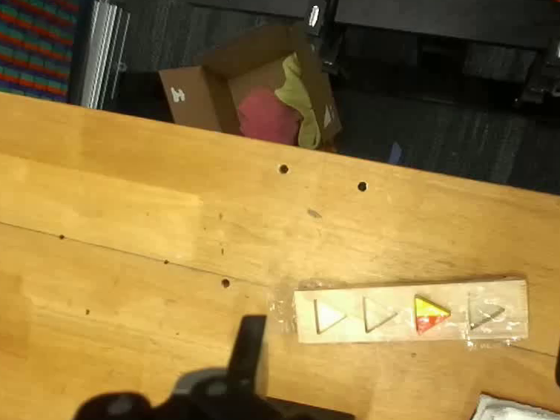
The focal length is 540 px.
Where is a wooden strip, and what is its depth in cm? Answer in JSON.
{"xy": [469, 310], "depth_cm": 50.2}
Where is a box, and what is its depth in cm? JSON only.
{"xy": [206, 89], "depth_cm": 106.5}
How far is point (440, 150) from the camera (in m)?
1.315
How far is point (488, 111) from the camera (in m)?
1.273
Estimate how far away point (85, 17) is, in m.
1.388
